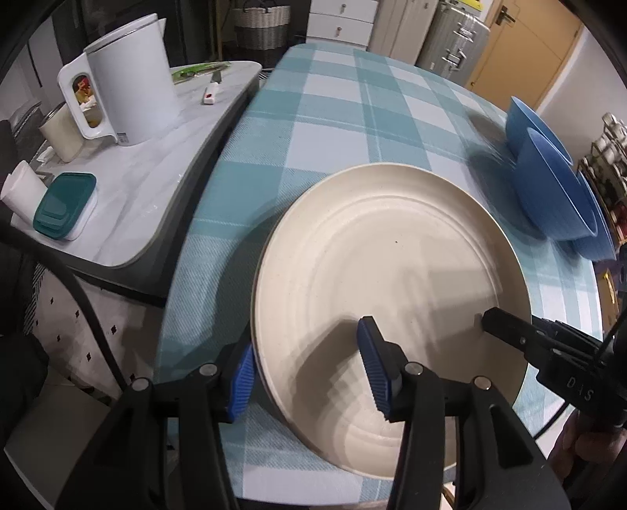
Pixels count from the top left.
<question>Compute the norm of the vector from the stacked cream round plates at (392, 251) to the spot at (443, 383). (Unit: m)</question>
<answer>0.096 metres</answer>
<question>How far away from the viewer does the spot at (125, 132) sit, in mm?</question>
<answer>280 millimetres</answer>
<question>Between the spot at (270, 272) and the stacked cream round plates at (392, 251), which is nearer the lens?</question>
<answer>the spot at (270, 272)</answer>
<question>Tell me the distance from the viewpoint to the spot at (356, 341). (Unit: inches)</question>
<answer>5.0 inches</answer>
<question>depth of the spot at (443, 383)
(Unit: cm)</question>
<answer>6.9 centimetres</answer>
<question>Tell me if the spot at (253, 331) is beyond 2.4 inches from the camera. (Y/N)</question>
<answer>Y</answer>
